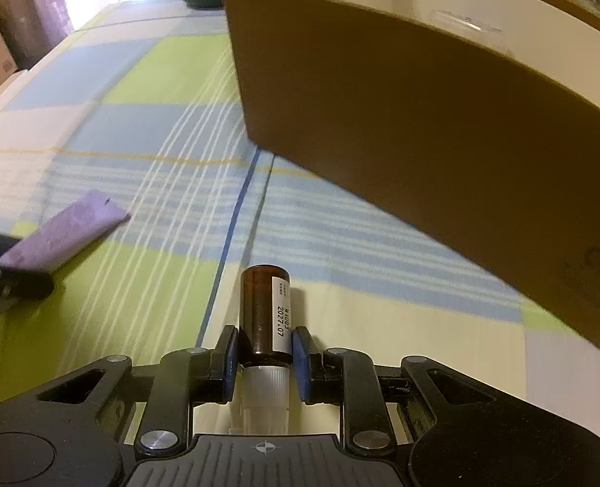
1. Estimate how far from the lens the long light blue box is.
Not found.
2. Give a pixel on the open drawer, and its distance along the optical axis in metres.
No open drawer in this image.
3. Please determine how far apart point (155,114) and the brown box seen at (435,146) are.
0.232 m.
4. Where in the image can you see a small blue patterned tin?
No small blue patterned tin in this image.
